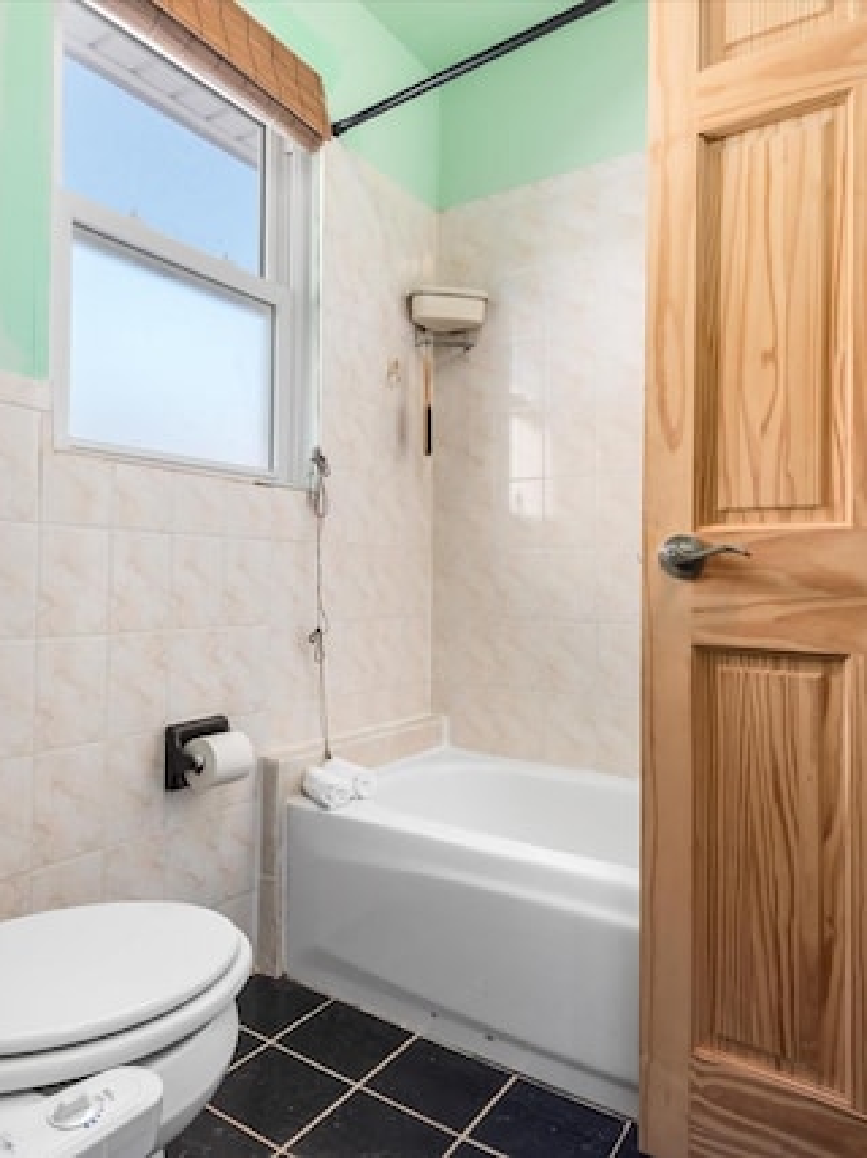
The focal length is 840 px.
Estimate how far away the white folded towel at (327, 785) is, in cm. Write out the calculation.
Opposite edges: (304, 772), (355, 798)
Physical size ≈ 13.7 cm
Size in pixels = √((355 − 304)² + (798 − 772)²) = 57 px
Depth = focal length × physical size / size in pixels = 840 × 13.7 / 57 = 201.9 cm
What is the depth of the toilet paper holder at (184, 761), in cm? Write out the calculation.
Opposite edges: (184, 721), (183, 788)
Physical size ≈ 14.5 cm
Size in pixels = √((184 − 183)² + (788 − 721)²) = 67 px
Depth = focal length × physical size / size in pixels = 840 × 14.5 / 67 = 181.8 cm
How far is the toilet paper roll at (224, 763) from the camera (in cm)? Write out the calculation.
Opposite edges: (185, 776), (256, 760)
Physical size ≈ 15.7 cm
Size in pixels = √((256 − 185)² + (776 − 760)²) = 73 px
Depth = focal length × physical size / size in pixels = 840 × 15.7 / 73 = 180.7 cm
